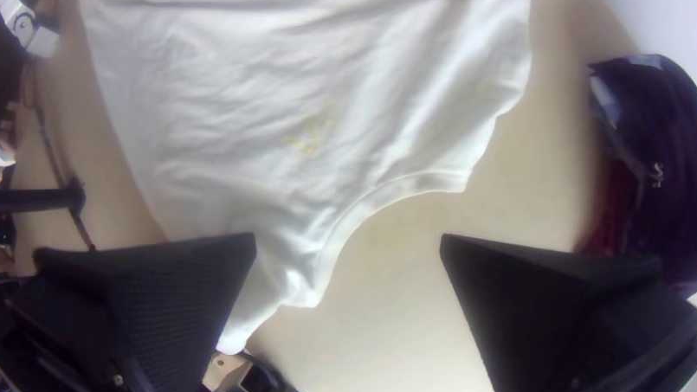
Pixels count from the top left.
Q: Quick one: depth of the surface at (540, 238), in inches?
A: 10.2 inches.
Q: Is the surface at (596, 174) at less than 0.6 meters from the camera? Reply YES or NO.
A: YES.
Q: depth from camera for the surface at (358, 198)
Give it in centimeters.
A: 26.7 centimeters.
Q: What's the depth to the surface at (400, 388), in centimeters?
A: 27.7 centimeters.
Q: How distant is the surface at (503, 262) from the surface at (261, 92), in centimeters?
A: 26.1 centimeters.
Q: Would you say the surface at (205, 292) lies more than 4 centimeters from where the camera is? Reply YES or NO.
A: YES.
